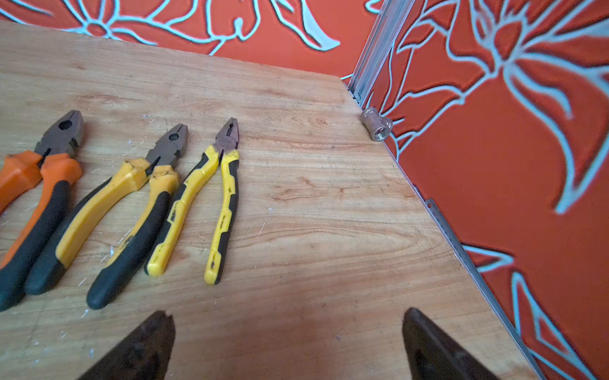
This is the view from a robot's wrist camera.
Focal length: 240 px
Query: Who's farther from the camera here, pixel x=224, y=81 or pixel x=216, y=313?
Result: Pixel x=224, y=81.
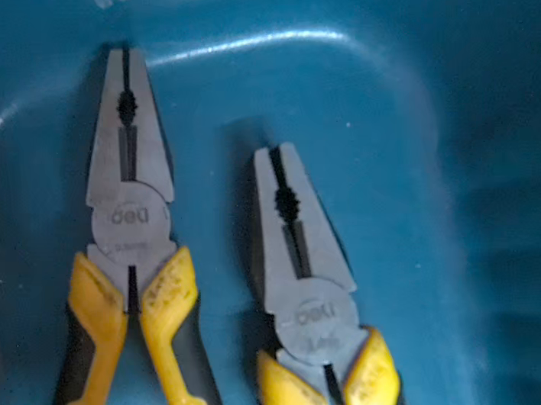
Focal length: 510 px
Query: Who's farther from the camera here, pixel x=274, y=141 or pixel x=140, y=289?
Result: Pixel x=274, y=141.
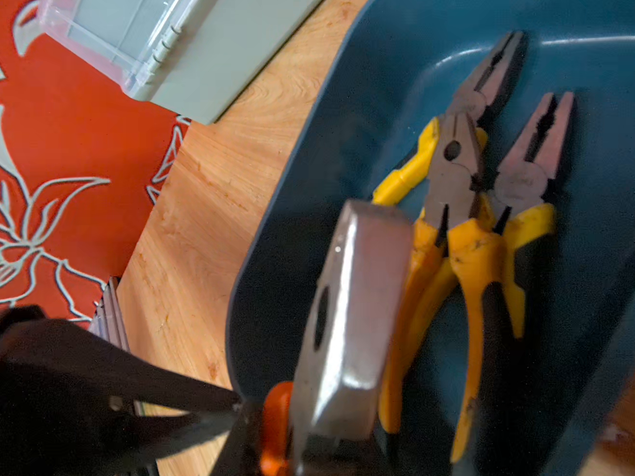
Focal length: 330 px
Query: Who's farther from the camera here, pixel x=509, y=183 or pixel x=395, y=85?
Result: Pixel x=395, y=85.
